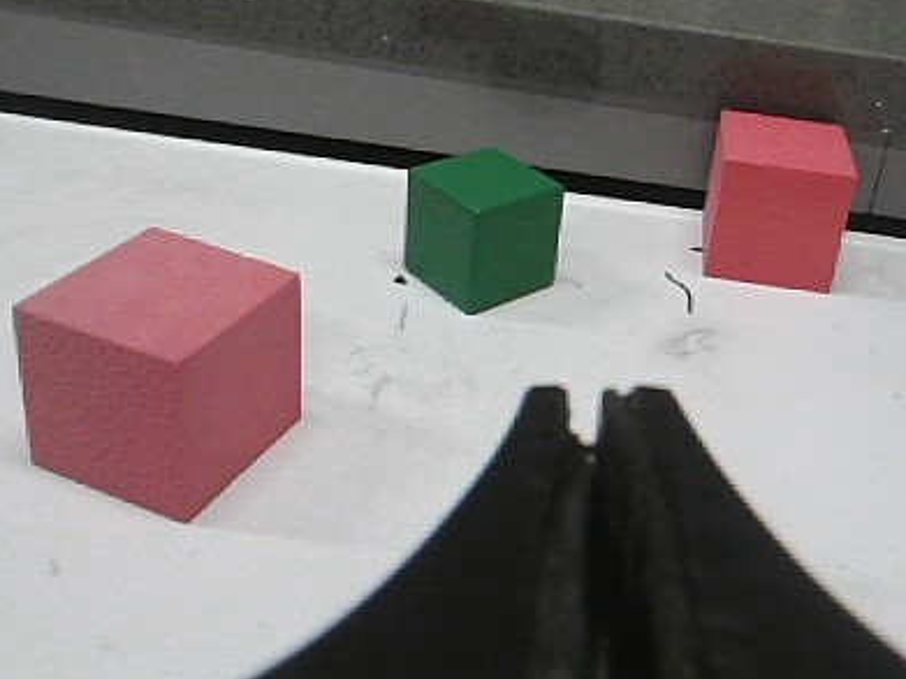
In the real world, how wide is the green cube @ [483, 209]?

That'd be about 64 mm.

